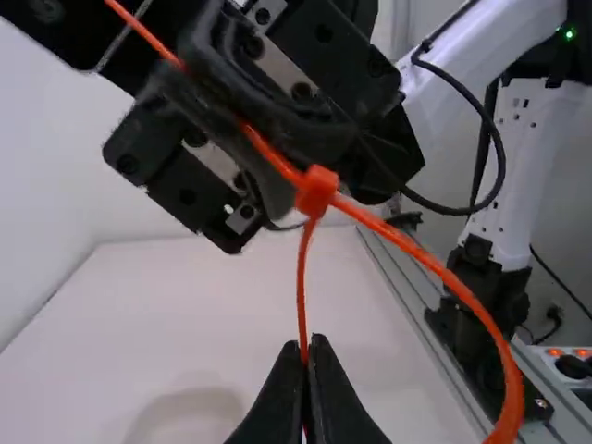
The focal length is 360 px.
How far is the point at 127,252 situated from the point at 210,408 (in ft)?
1.888

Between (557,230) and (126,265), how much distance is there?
1195 mm

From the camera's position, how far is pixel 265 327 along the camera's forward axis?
61.3cm

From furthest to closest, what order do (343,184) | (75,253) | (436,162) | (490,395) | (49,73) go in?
1. (436,162)
2. (75,253)
3. (49,73)
4. (490,395)
5. (343,184)

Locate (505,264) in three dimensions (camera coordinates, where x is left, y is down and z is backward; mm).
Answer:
(-218, 42, -387)

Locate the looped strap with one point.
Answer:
(462, 290)

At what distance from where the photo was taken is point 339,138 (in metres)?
0.121

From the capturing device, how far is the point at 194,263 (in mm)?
835

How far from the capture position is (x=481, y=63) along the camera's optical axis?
0.281 metres

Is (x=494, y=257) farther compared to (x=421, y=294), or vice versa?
(x=421, y=294)

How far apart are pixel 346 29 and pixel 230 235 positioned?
9.4cm

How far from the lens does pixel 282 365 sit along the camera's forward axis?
0.075 m

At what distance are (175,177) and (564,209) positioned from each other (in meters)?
1.209

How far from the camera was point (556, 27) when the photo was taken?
0.987 feet

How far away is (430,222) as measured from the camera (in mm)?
1022

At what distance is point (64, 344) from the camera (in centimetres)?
58.9

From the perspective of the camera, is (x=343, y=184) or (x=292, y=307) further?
(x=292, y=307)

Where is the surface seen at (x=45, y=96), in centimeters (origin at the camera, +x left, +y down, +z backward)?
(56.6, -28.3, -78.4)
